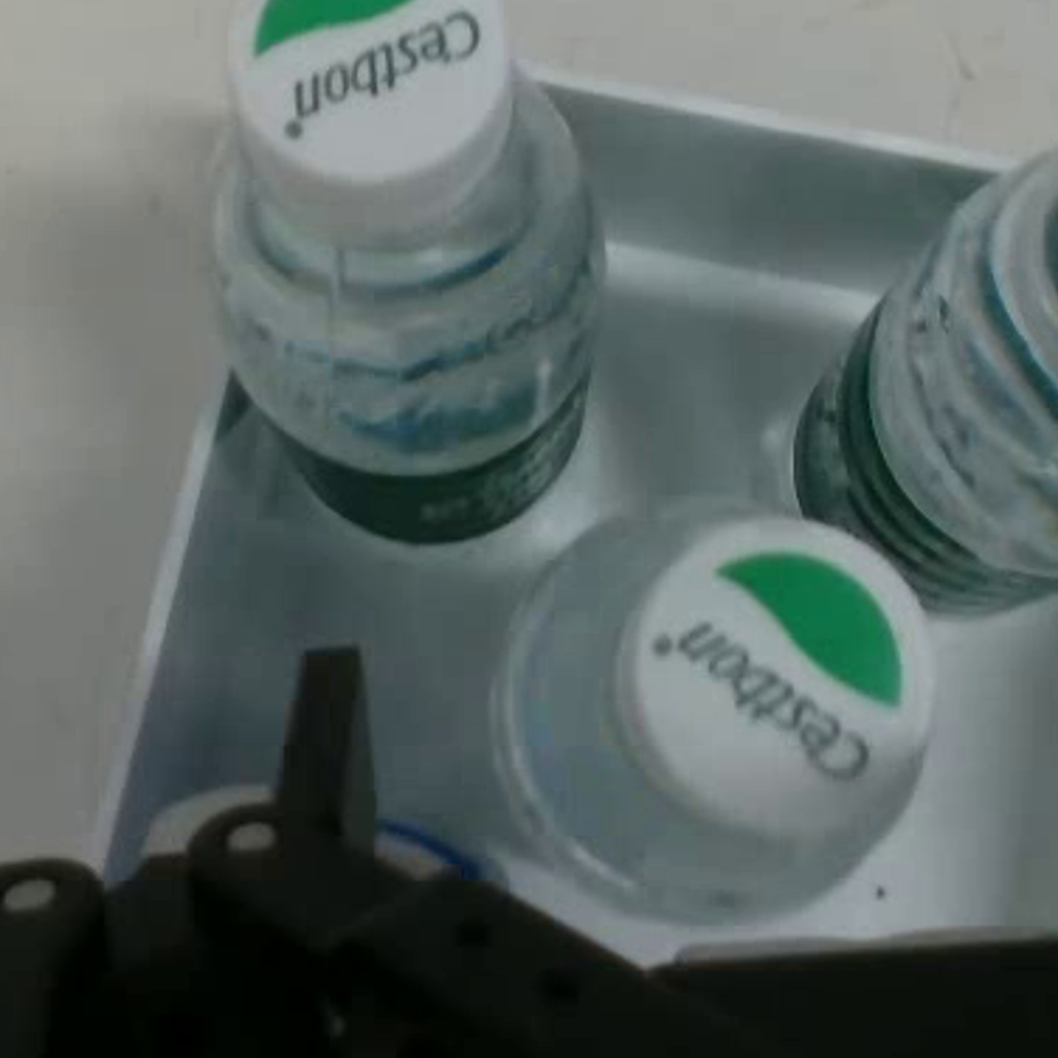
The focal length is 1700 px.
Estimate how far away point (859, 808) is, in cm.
17.0
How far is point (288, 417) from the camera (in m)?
0.252
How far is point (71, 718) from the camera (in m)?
0.359
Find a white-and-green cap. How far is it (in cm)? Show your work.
Location: (367, 52)
Edge pixels: (235, 99), (507, 49)
Size in pixels = sqrt((507 - 235)^2 + (99 - 49)^2) = 277 px
Actual size ≈ 3.0 cm
Distance from the camera = focal length * actual size / size in pixels = 1700 * 3.0 / 277 = 18.4 cm
